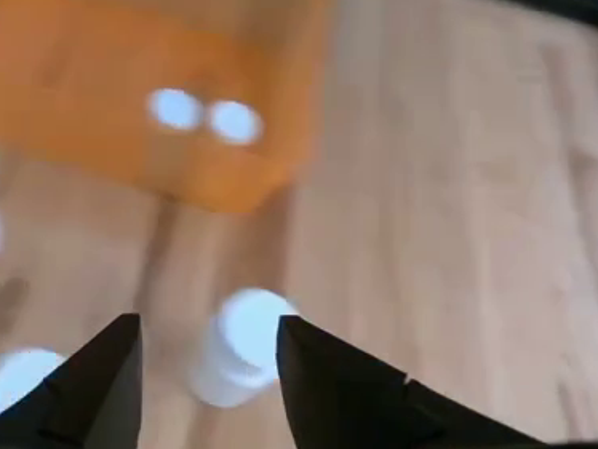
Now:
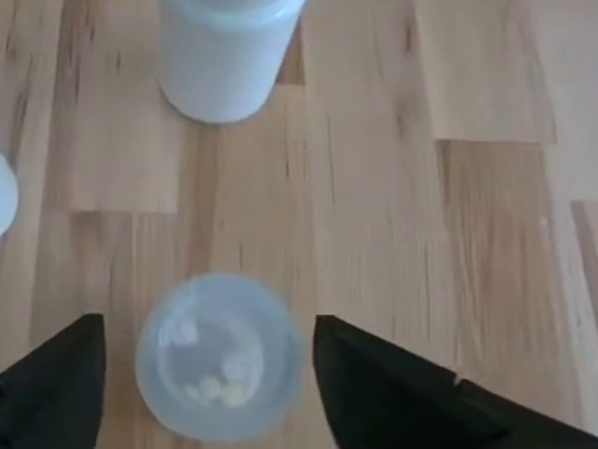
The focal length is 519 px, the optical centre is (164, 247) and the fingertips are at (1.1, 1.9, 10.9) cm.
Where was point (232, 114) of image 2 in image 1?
[227, 404]
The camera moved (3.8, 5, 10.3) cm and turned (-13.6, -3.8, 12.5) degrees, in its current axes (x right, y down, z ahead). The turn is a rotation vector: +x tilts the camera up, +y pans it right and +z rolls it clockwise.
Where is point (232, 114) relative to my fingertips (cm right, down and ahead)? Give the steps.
Match in image 1: (227, 404)
Lens distortion: small
Without the rotation = (227, 404) rotated by (13.6, 3.8, -12.5) degrees = (278, 258)
Parallax in y = 258 - 114 = 144 px
Pixels from centre = 258 - 247 = 11 px
Depth = (focal length * move down - pixels from centre * move ahead) / parallax = (519 * 5 - 11 * 10.3) / 144 = (2595 - 113.3) / 144 = 2481.7 / 144 = 17.2 cm
Right of the camera = (x - centre x) * depth / focal length = (232 - 164) * 17.2 / 519 = 2.3 cm
Down from the camera = (y - centre y) * depth / focal length = (114 - 247) * 17.2 / 519 = -4.4 cm
From the fingertips = (right, down, depth) - fingertips = (2.3, -4.4, 17.2) - (1.1, 1.9, 10.9) = (1.2, -6.3, 6.3) cm
Between the fingers? no
